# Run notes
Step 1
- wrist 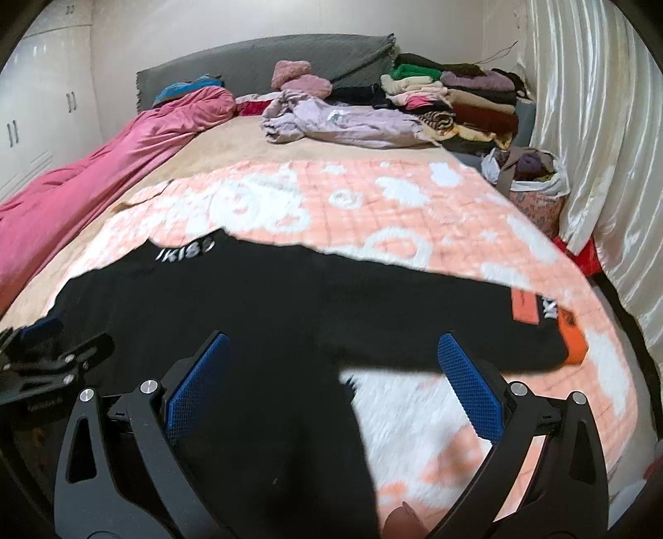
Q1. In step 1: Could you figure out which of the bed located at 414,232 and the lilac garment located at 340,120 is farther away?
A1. The lilac garment

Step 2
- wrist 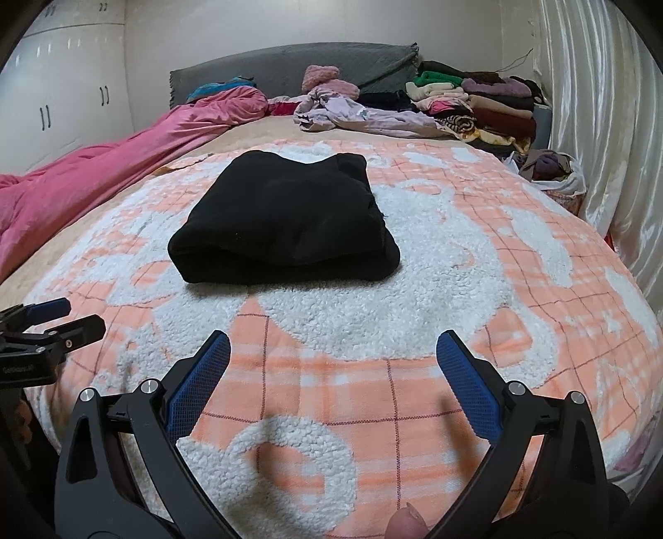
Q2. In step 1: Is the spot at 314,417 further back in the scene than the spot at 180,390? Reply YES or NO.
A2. YES

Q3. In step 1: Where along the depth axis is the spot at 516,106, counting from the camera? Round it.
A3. 115 centimetres

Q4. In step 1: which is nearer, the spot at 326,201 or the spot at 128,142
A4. The spot at 326,201

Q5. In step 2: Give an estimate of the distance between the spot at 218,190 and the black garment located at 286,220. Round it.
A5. 10 centimetres

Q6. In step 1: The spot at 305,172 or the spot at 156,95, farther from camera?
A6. The spot at 156,95

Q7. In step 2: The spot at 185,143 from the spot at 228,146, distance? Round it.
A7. 23 centimetres

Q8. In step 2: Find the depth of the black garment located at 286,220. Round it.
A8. 19 centimetres

